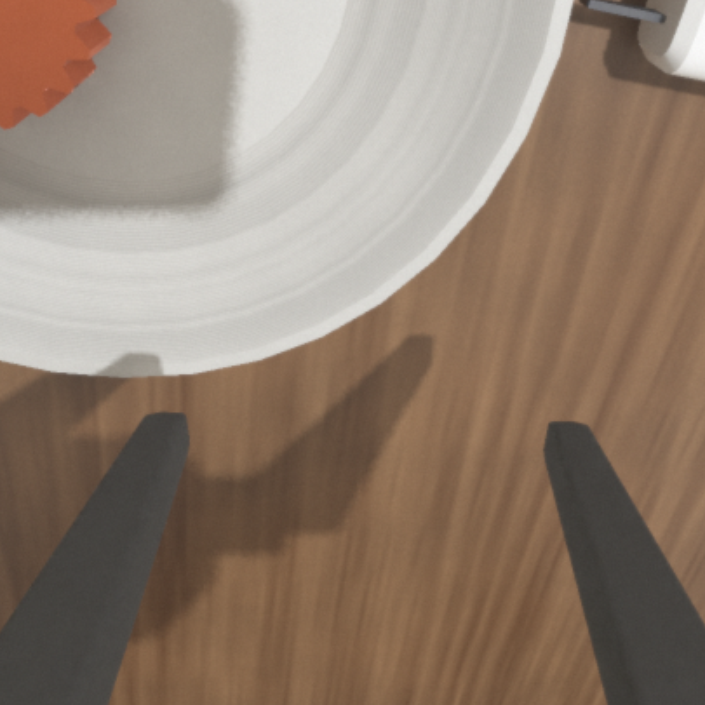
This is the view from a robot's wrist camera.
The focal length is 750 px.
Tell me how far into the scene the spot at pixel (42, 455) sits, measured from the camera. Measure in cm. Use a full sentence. The spot at pixel (42, 455) lies at roughly 21.7cm from the camera.
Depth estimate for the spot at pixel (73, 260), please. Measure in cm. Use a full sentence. The distance from the camera to the spot at pixel (73, 260) is 16.9cm.
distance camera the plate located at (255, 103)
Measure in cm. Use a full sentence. The z-distance from the camera to the plate located at (255, 103) is 15.7cm.
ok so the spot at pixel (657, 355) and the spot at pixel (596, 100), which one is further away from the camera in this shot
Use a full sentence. When the spot at pixel (657, 355) and the spot at pixel (596, 100) are compared by camera distance, the farther is the spot at pixel (657, 355).
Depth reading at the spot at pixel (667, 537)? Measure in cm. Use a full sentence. The distance between the lens and the spot at pixel (667, 537) is 23.6cm.
